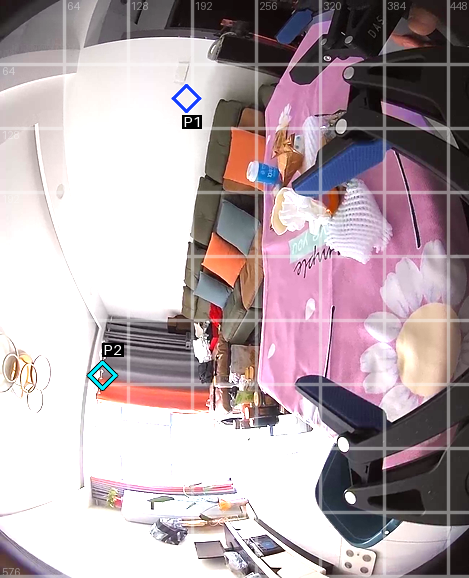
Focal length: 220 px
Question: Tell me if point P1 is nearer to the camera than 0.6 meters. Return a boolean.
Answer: false

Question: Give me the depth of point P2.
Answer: I'd estimate 3.19 meters.

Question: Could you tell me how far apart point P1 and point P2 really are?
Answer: Somewhere around 4.11 meters.

